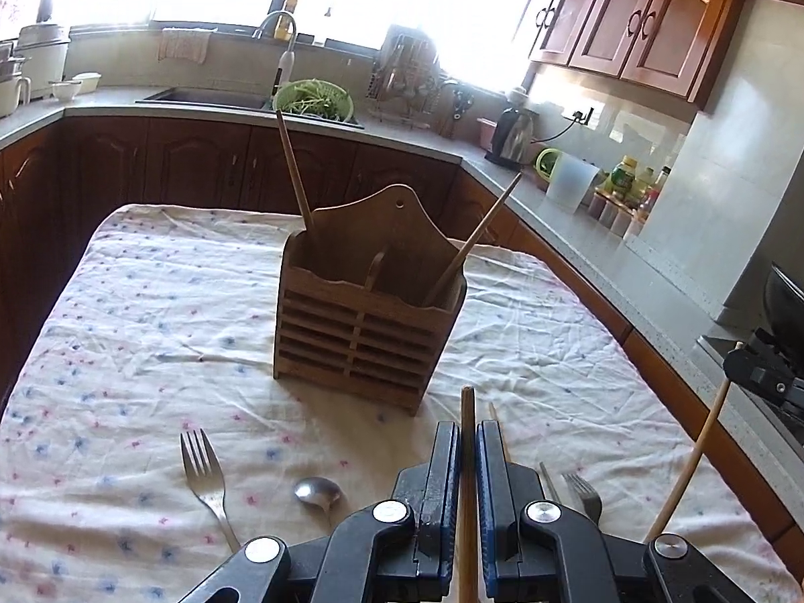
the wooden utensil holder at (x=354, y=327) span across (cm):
14.4
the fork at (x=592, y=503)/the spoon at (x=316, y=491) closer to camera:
spoon
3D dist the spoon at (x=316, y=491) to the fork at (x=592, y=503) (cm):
24.6
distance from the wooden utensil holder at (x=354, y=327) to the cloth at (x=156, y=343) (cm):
20.6
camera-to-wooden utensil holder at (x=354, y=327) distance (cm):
32.9
